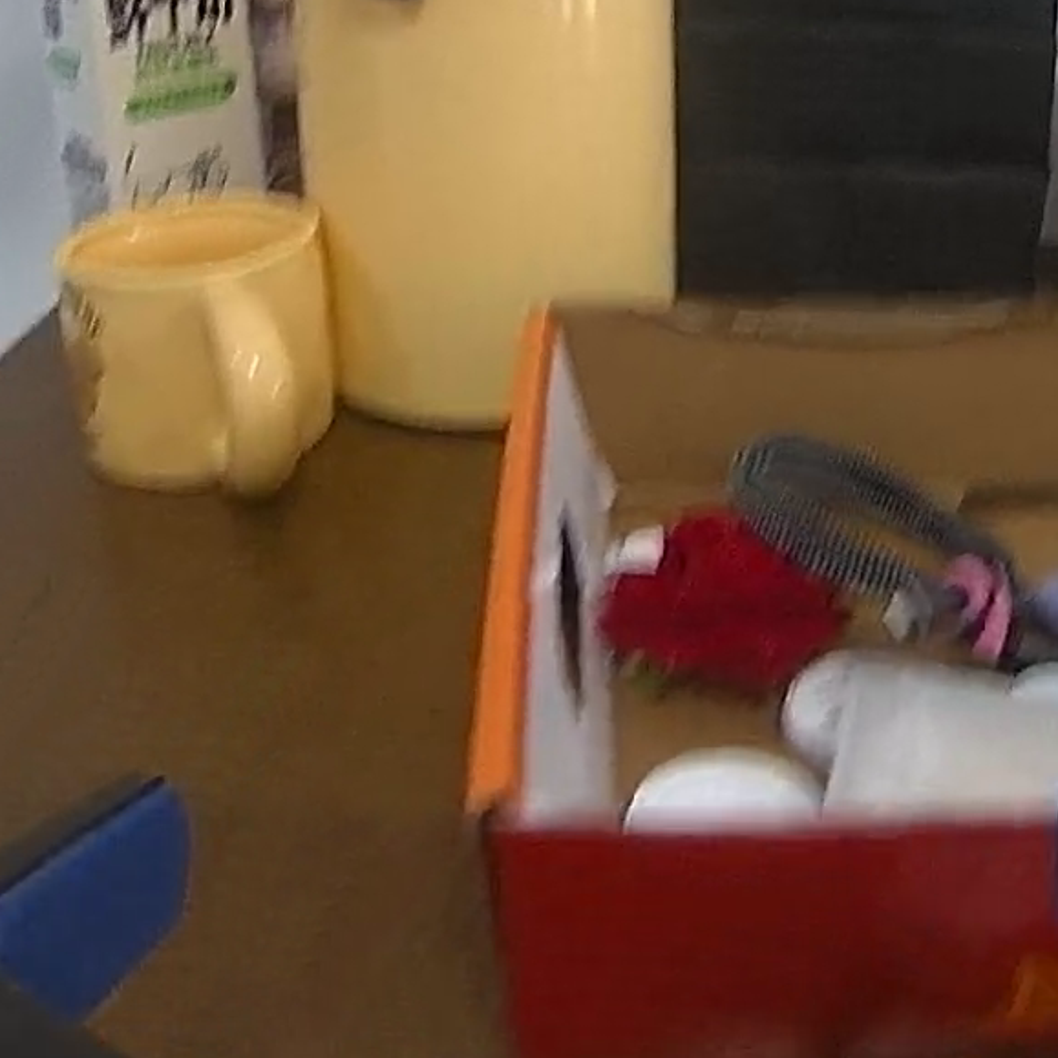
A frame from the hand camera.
Question: Putting the white bottle located at column 1020, row 728 and the yellow mug in a lunchbox without changing their sideways order in the image, on which side does the white bottle located at column 1020, row 728 end up: right or left?
Answer: right

Question: Which of the yellow jug or the yellow mug would a right-to-left scan of the image pass over first?
Answer: the yellow jug

Question: Which direction should the yellow jug be pushed, toward the camera or away from the camera, so it ends up the same distance from the lens as the white bottle located at column 1020, row 728?
Answer: toward the camera

Question: Which of the yellow mug or the yellow jug survives longer if the picture is cropped upward from its bottom?
Answer: the yellow jug

Question: Does the white bottle located at column 1020, row 728 fall short of being as far from the camera as the yellow mug?
Answer: yes

Question: With only rightward moves allowed in the camera's view, which of the white bottle located at column 1020, row 728 or the yellow jug should be moved to close the gap between them?
Answer: the yellow jug

